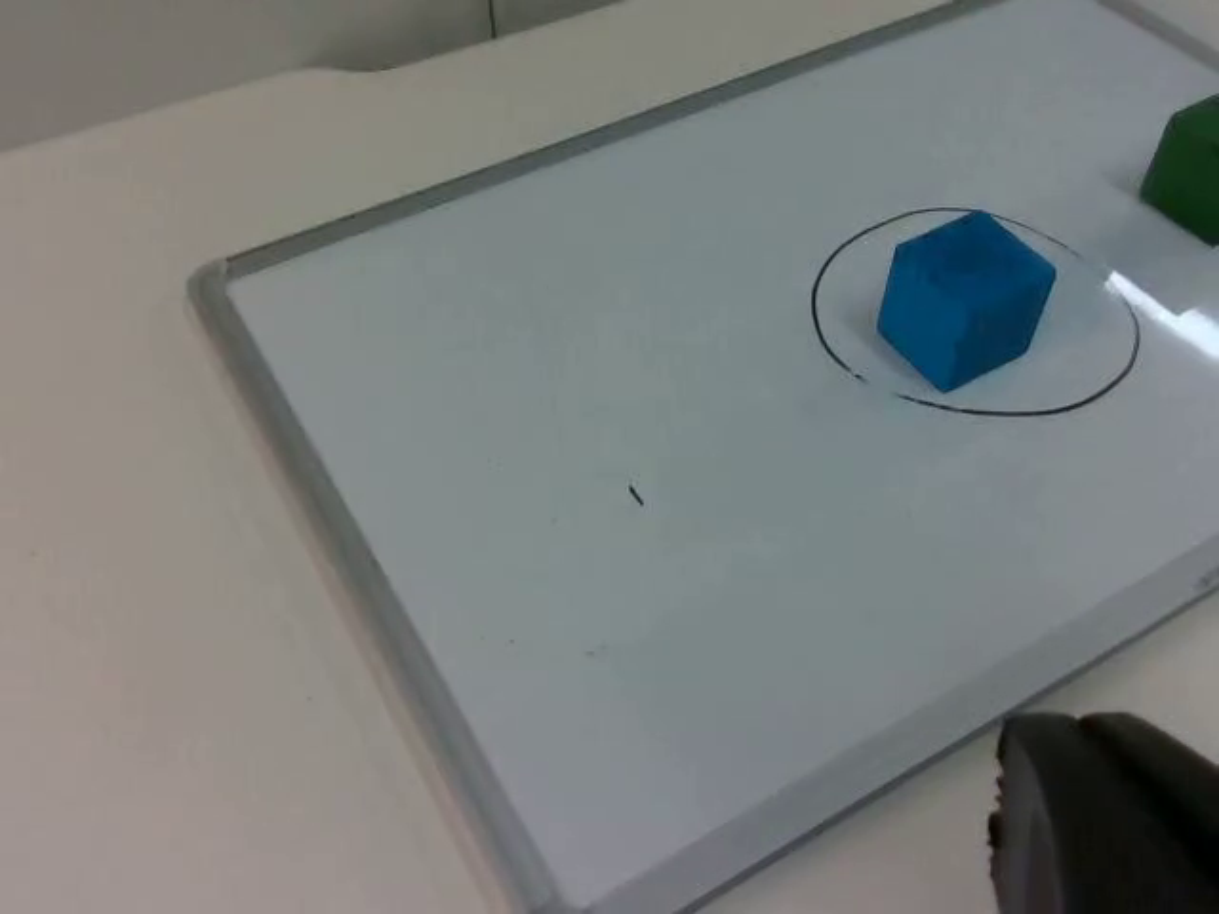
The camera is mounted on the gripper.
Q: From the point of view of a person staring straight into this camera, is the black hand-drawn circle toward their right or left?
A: left
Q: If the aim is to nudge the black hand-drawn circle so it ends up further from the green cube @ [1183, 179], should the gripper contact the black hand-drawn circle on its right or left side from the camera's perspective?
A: right
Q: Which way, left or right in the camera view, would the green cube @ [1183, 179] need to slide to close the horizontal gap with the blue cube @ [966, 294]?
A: left
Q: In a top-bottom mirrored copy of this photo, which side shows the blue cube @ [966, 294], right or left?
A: right
